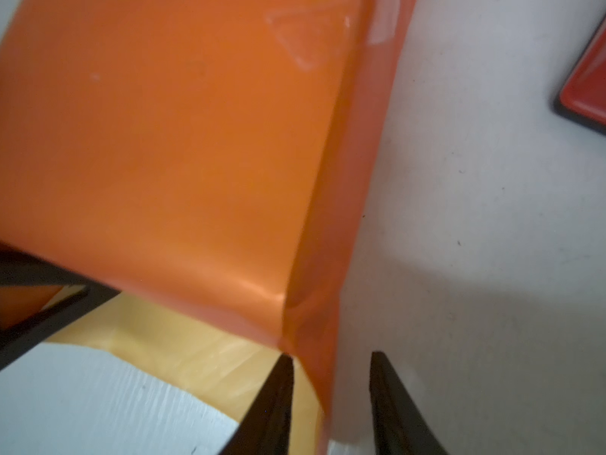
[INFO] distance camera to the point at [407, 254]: 115 millimeters
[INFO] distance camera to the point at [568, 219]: 95 millimeters
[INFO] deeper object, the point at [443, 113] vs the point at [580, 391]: the point at [443, 113]
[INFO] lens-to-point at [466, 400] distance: 97 millimeters
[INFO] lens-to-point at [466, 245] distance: 107 millimeters
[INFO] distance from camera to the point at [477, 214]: 107 millimeters
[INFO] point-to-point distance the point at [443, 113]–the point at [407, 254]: 70 millimeters
